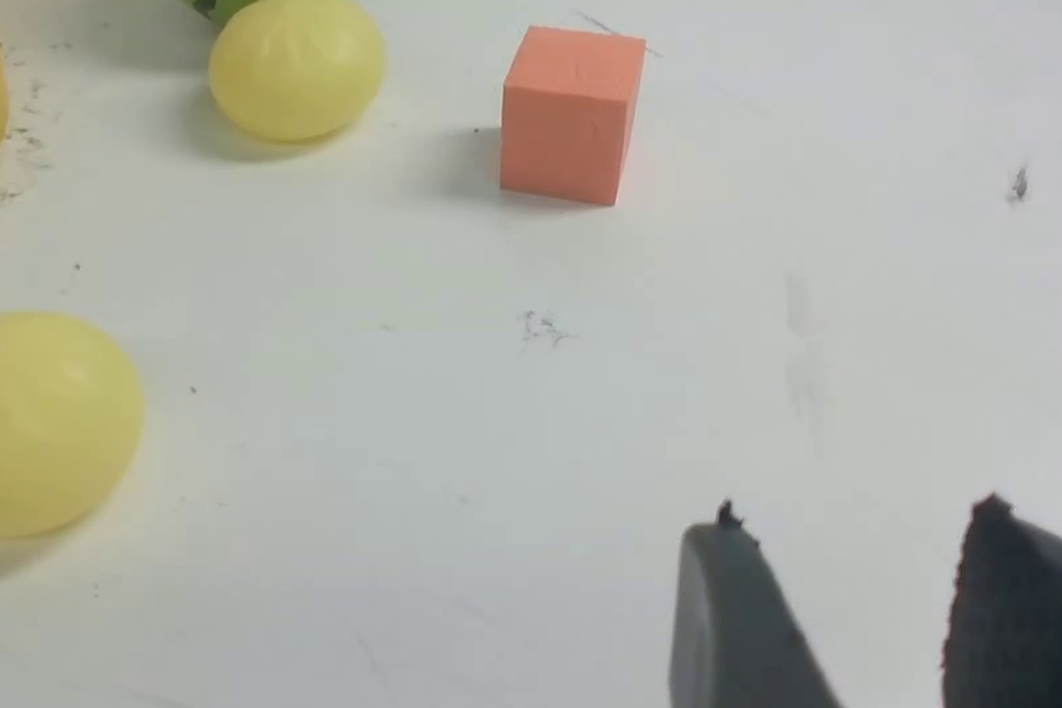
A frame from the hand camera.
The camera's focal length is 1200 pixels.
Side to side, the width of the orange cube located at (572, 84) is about 35mm.
